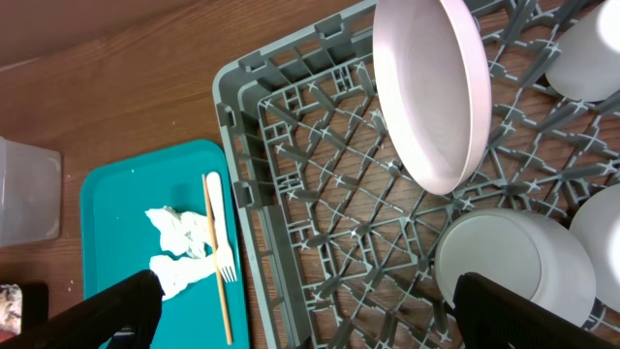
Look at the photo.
the fork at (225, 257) side-to-side offset from the gripper axis: Left 11.6 cm
the fork distance along gripper axis: 27.7 cm
